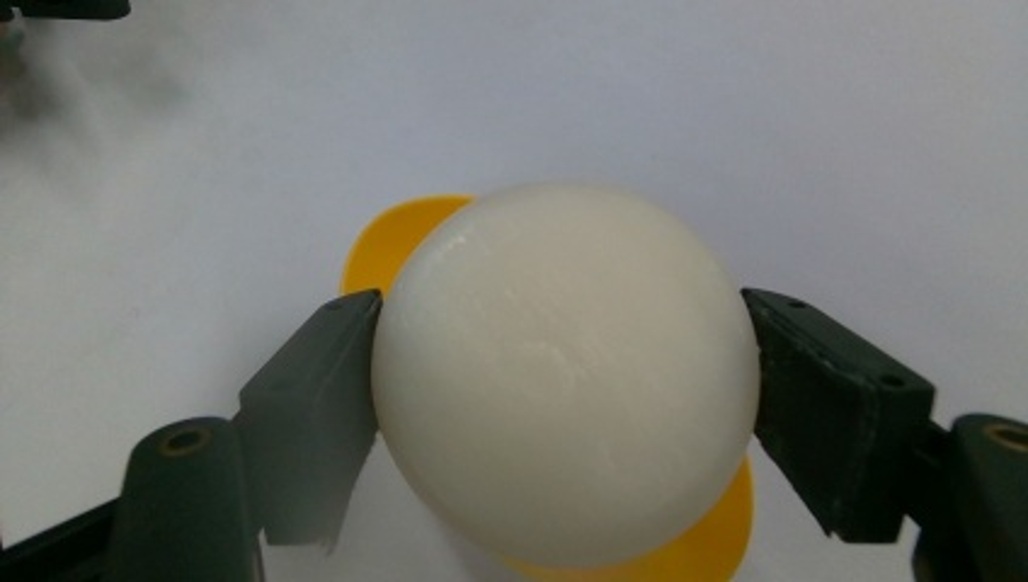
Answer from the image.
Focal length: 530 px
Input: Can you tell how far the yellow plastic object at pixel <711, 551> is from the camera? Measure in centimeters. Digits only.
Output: 11.5
